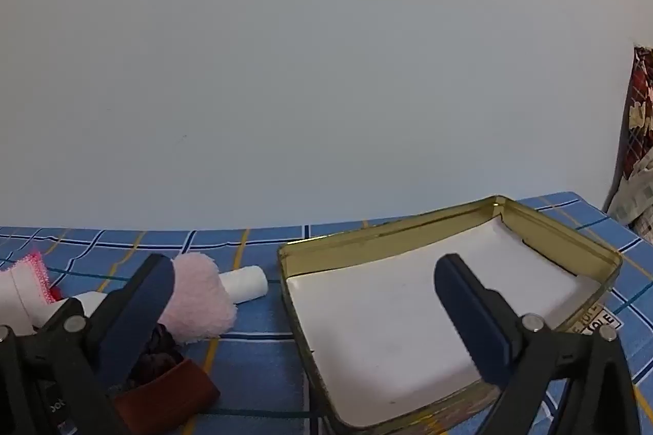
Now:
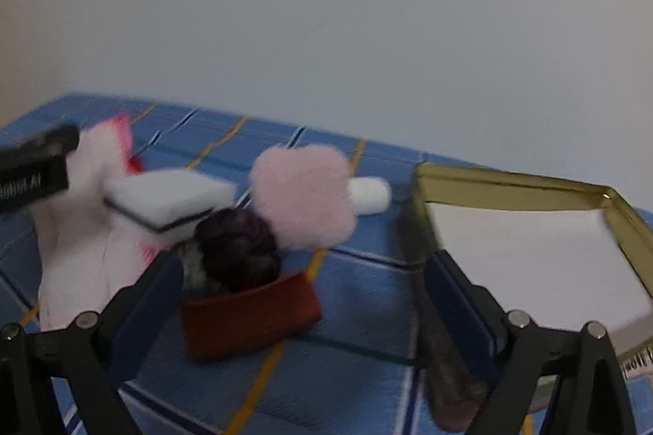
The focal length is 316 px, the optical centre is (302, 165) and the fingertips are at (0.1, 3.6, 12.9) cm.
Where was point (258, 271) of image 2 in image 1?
[156, 367]
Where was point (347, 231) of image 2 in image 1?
[229, 319]
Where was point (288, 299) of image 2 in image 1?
[184, 384]
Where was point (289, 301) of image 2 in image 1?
[185, 385]
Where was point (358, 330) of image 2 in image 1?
[255, 397]
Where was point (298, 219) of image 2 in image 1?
[184, 319]
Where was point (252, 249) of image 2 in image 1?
[150, 350]
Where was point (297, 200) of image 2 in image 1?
[179, 304]
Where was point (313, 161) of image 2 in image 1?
[184, 269]
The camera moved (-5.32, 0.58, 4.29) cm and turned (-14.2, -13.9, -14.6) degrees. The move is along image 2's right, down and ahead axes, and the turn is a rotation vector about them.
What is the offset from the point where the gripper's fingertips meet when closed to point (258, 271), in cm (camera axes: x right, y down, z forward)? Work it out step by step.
Same point in image 1: (156, 367)
Lens distortion: too large to triangulate
Estimated depth ≈ 16.4 cm
Right of the camera ≈ -2.4 cm
Down from the camera ≈ 5.8 cm
From the fingertips = (right, down, depth) - fingertips = (-2.4, 5.8, 16.4) - (0.1, 3.6, 12.9) = (-2.5, 2.2, 3.5) cm
Between the fingers? no
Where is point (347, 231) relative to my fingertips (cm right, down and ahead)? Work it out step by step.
Same point in image 1: (229, 319)
Lens distortion: too large to triangulate
Estimated depth ≈ 21.4 cm
Right of the camera = (x - centre x) × depth / focal length = (347 - 302) × 21.4 / 316 = 3.0 cm
Down from the camera = (y - centre y) × depth / focal length = (231 - 165) × 21.4 / 316 = 4.5 cm
From the fingertips = (right, down, depth) - fingertips = (3.0, 4.5, 21.4) - (0.1, 3.6, 12.9) = (2.9, 0.9, 8.5) cm
Between the fingers? no
